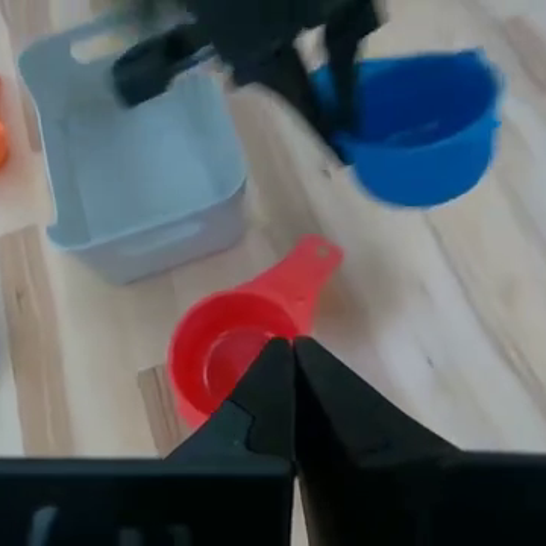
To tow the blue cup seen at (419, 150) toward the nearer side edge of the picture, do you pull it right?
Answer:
yes
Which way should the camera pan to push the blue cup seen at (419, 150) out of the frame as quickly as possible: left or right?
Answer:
left
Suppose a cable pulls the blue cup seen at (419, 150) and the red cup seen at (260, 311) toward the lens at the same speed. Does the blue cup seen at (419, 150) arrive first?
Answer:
yes
